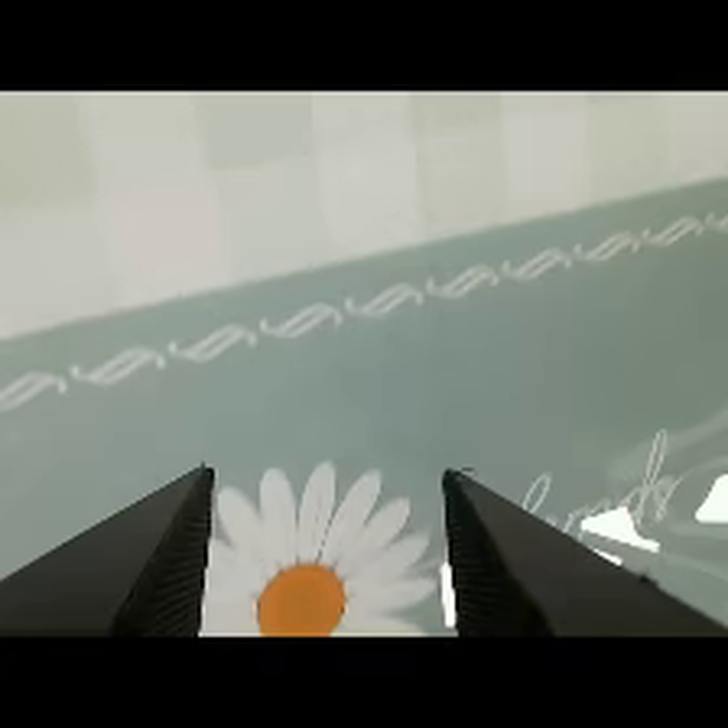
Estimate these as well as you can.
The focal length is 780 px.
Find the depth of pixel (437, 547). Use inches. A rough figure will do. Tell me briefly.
Looking through the camera, pixel (437, 547) is about 13 in away.
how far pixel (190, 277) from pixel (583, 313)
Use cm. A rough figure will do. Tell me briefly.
Taking depth into account, pixel (190, 277) and pixel (583, 313) are 17 cm apart.
